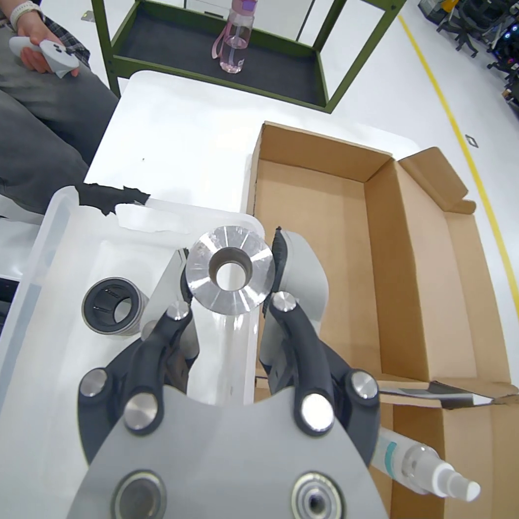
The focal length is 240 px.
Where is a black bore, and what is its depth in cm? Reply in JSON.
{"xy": [112, 306], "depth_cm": 23.6}
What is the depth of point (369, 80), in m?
1.658
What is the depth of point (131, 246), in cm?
29.8
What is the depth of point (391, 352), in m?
0.289
